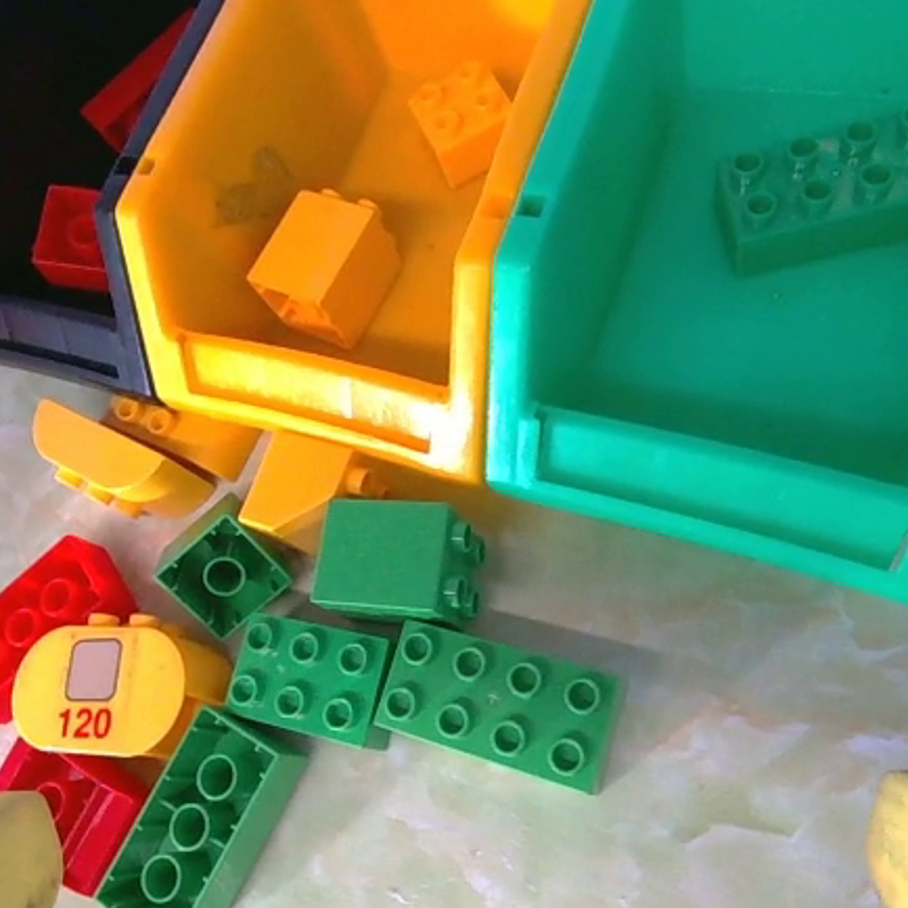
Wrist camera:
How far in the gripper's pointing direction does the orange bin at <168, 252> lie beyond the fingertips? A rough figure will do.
8 in

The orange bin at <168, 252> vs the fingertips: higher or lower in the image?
higher

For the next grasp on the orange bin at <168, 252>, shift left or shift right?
left

